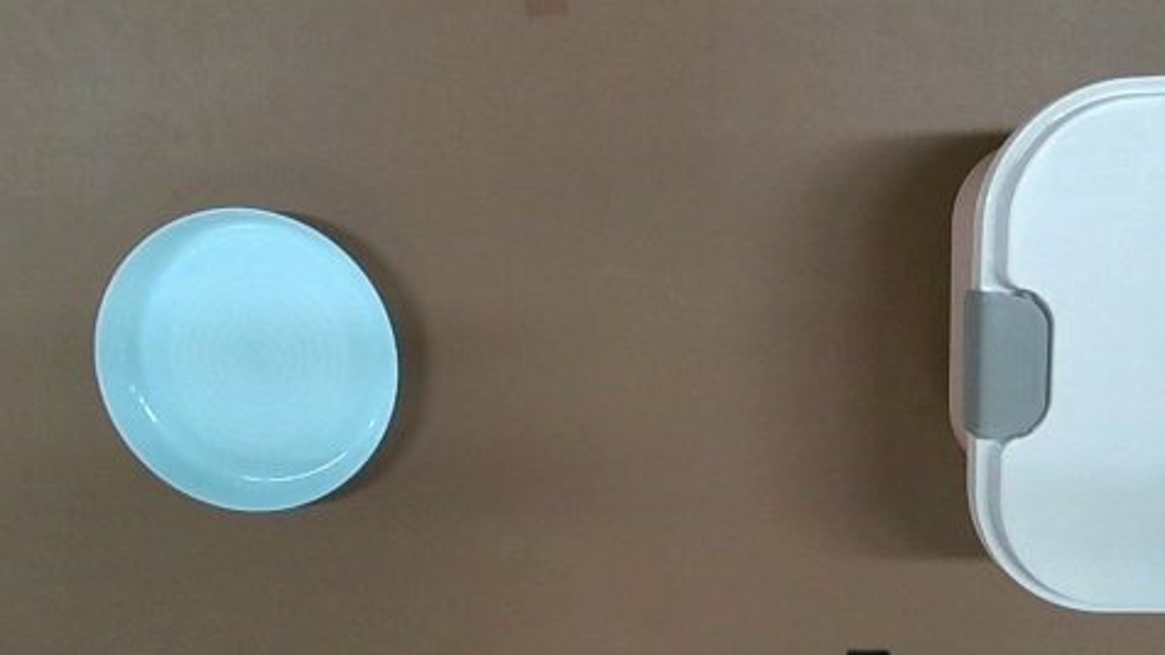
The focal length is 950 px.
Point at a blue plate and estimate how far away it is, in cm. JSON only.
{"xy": [244, 334], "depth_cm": 57.9}
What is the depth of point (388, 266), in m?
0.570
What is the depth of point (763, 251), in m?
0.556
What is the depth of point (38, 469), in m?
0.605
